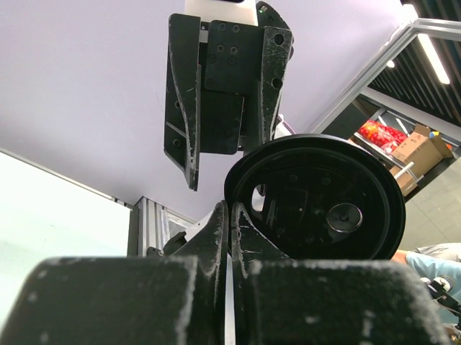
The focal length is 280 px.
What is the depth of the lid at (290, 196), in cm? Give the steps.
Real span ≈ 9.1 cm
Opposite edges: (225, 196), (403, 196)
Span in the image = 403 - 225 = 178 px
Depth = focal length · real span / span in the image = 280 · 9.1 / 178 = 14.3 cm
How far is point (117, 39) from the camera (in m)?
0.653
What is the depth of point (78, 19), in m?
0.614
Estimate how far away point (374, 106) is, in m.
4.653
